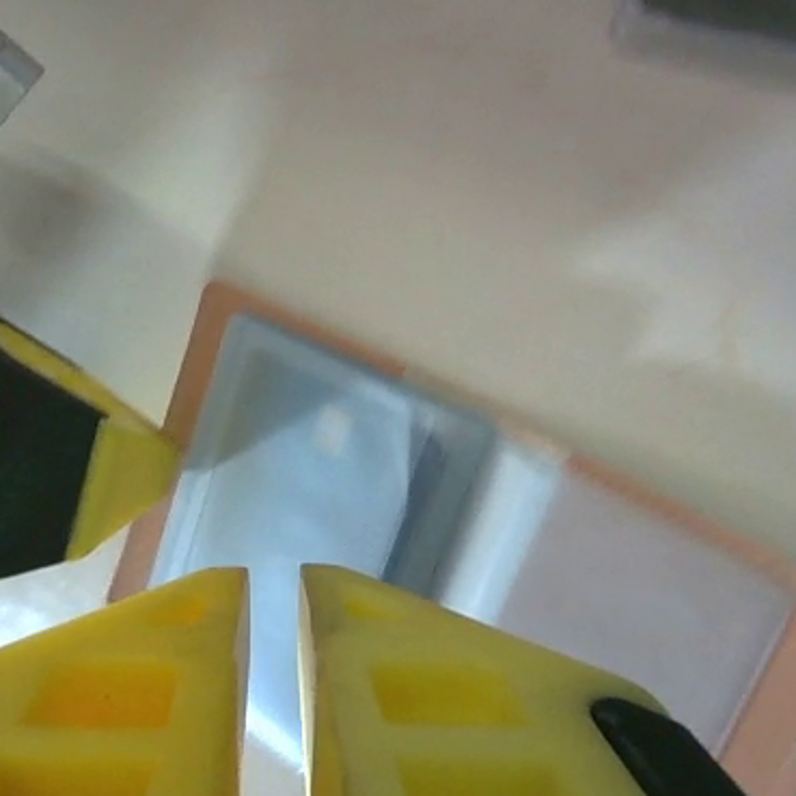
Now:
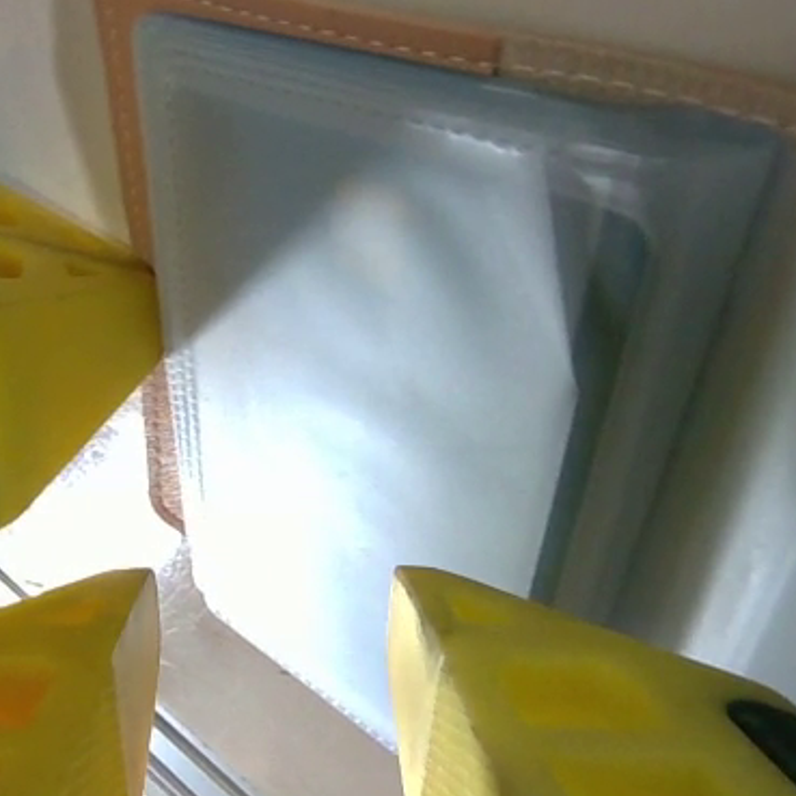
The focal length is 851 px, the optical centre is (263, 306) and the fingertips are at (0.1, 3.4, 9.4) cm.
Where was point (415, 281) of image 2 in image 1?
[348, 459]
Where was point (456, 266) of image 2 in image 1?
[368, 447]
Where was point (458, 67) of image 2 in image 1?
[385, 372]
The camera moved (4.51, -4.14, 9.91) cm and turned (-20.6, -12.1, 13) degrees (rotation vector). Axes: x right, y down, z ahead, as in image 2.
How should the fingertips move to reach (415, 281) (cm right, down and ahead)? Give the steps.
In image 1: (348, 459)
Lens distortion: small
Corrected for the turn = (348, 459) rotated by (20.6, 12.1, -13) degrees = (536, 105)
Disparity in y = 105 - 281 = -176 px
Pixels from centre = 105 - 306 = -201 px
Depth = (focal length · move down - pixels from centre · move ahead) / disparity = (851 · (-4.14) - (-201) · 9.91) / (-176) = (-3523.14 - (-1991.91)) / (-176) = -1531.23 / (-176) = 8.7 cm
Right of the camera = (x - centre x) · depth / focal length = (415 - 263) · 8.7 / 851 = 1.6 cm
Down from the camera = (y - centre y) · depth / focal length = (281 - 306) · 8.7 / 851 = -0.3 cm
From the fingertips = (right, down, depth) - fingertips = (1.6, -0.3, 8.7) - (0.1, 3.4, 9.4) = (1.5, -3.7, -0.7) cm
Is that point where the fingertips would close? no
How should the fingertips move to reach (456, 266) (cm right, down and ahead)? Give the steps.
In image 1: (368, 447)
Lens distortion: small
Corrected for the turn = (368, 447) rotated by (20.6, 12.1, -13) degrees = (556, 87)
Disparity in y = 87 - 266 = -179 px
Pixels from centre = 87 - 306 = -219 px
Depth = (focal length · move down - pixels from centre · move ahead) / disparity = (851 · (-4.14) - (-219) · 9.91) / (-179) = (-3523.14 - (-2170.29)) / (-179) = -1352.85 / (-179) = 7.6 cm
Right of the camera = (x - centre x) · depth / focal length = (456 - 263) · 7.6 / 851 = 1.7 cm
Down from the camera = (y - centre y) · depth / focal length = (266 - 306) · 7.6 / 851 = -0.4 cm
From the fingertips = (right, down, depth) - fingertips = (1.7, -0.4, 7.6) - (0.1, 3.4, 9.4) = (1.6, -3.8, -1.8) cm
Is that point where the fingertips would close? no
